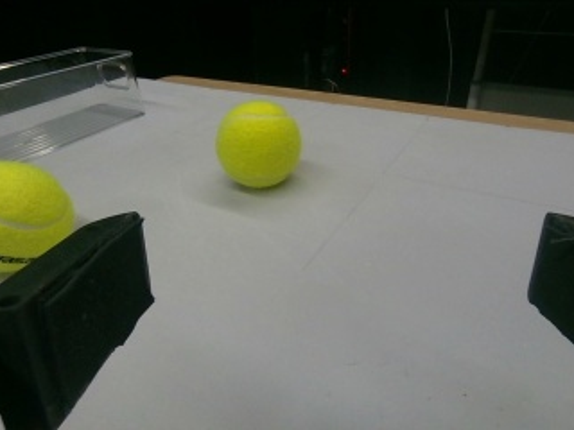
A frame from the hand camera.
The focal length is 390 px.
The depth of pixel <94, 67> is 0.42 metres.
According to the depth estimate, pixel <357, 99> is 0.52 metres from the camera.
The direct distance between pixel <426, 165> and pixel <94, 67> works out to 0.36 metres.
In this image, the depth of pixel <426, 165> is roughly 0.33 metres.
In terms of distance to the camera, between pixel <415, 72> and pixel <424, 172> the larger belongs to pixel <415, 72>.
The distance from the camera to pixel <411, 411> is 0.16 metres.
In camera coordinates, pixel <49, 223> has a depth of 0.23 metres.
